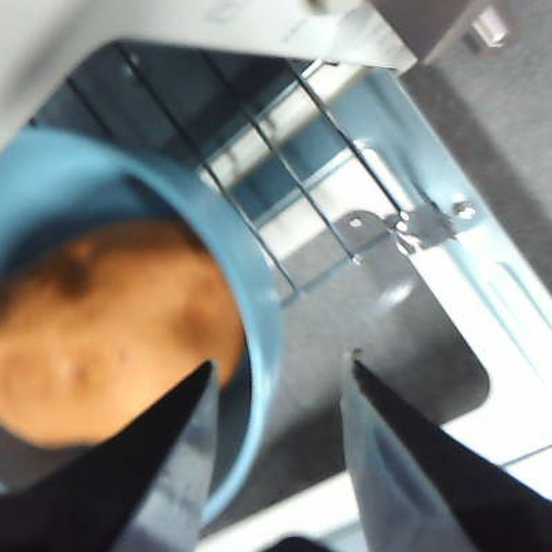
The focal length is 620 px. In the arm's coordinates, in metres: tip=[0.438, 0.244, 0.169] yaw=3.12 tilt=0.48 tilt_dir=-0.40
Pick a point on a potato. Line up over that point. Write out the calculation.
Potato: at (98, 348)
Going straight down, the gripper lands at: (413, 274)
Gap right in the image ~ -0.057 m
Gap up in the image ~ -0.005 m
Image right, in the arm's axes = (cos(yaw), sin(yaw)) = (cos(3.12), sin(3.12)) = (-1.000, 0.022)
Image up, in the arm's axes = (-sin(yaw), cos(yaw)) = (-0.022, -1.000)
Move = gap right * image right + gap up * image up = -0.057 * (-1.000, 0.022) + (-0.005) * (-0.022, -1.000) = (0.057, 0.004) m
Goal = tip + move = (0.438, 0.244) + (0.057, 0.004) = (0.495, 0.248) m
Distance to move = sqrt(0.057**2 + 0.004**2) = 0.057 m
Lined up to begin with (within 0.02 m)? 0.057 >= 0.02, so no
